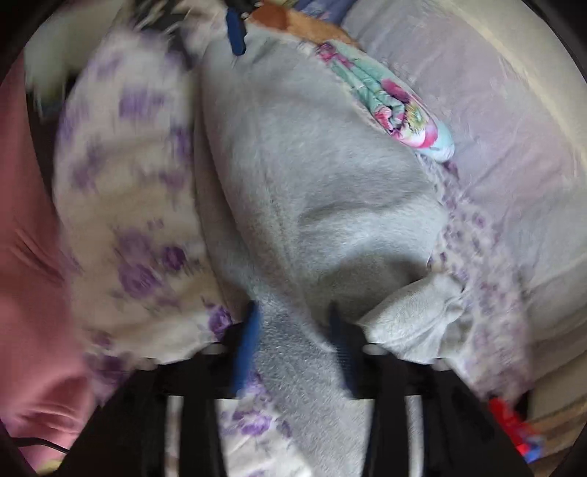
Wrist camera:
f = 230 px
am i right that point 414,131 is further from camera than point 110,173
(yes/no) Yes
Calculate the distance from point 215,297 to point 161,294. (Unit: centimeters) 3.1
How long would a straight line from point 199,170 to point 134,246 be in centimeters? 6.9
